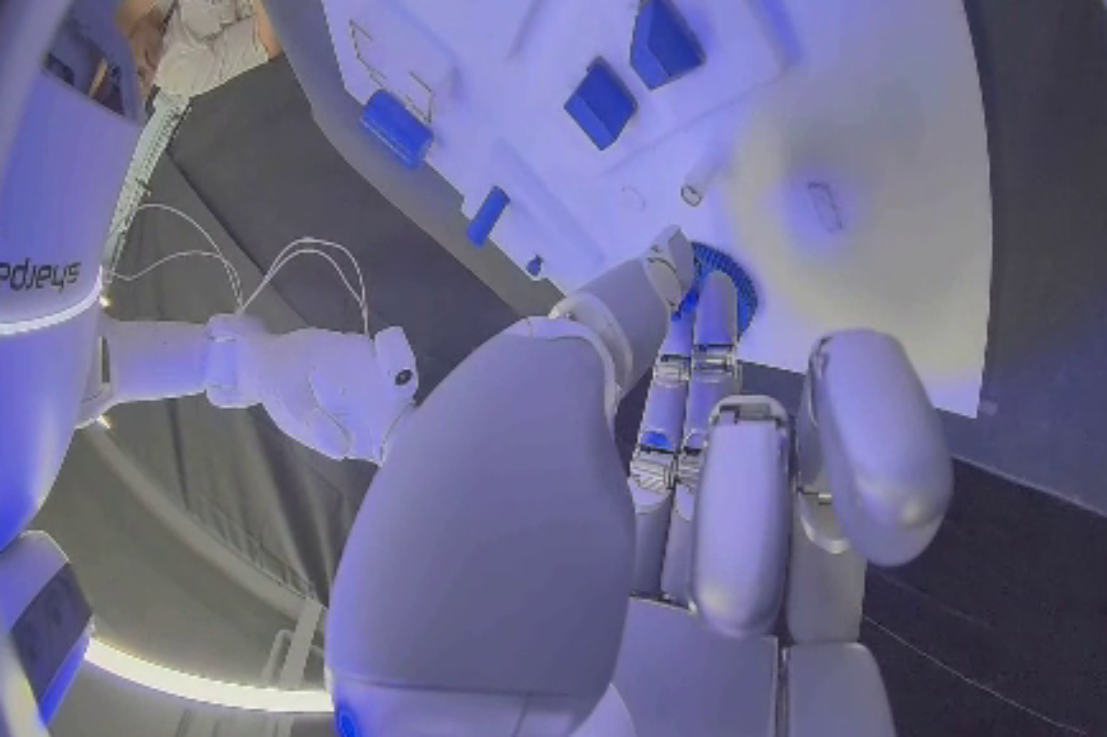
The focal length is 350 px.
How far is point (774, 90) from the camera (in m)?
0.09
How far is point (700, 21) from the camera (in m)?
0.08
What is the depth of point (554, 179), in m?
0.21
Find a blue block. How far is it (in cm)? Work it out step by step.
Pixel: (600, 105)
Edges: (580, 84), (622, 126)
Apparent size = √((622 − 580)² + (126 − 84)²) = 59 px
Physical size ≈ 2.0 cm
Depth = focal length × physical size ÷ apparent size = 350 × 2.0 ÷ 59 = 11.9 cm
